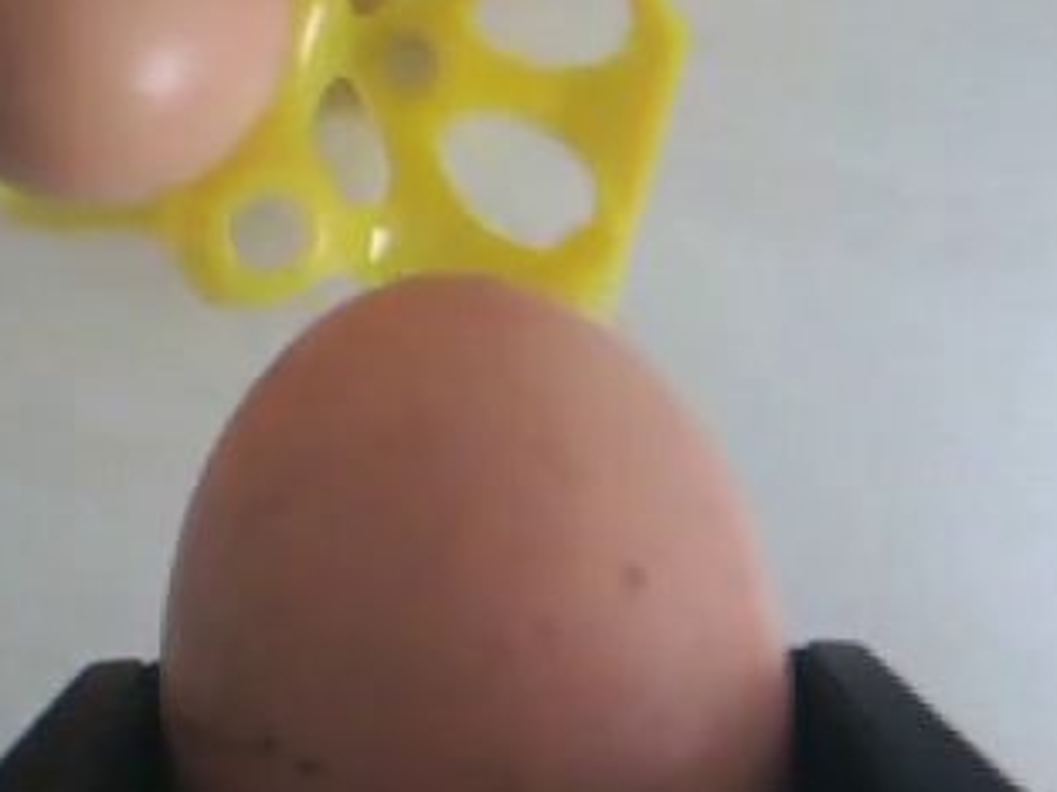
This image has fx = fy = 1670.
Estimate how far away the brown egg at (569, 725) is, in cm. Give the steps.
Real size ≈ 4.0 cm
Opposite edges: (168, 725), (786, 725)
Size in pixels = 786 - 168 = 618 px
Distance = focal length × real size / size in pixels = 1670 × 4.0 / 618 = 10.8 cm
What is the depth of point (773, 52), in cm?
26.1
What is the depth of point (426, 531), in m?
0.102
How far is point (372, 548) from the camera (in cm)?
10.2
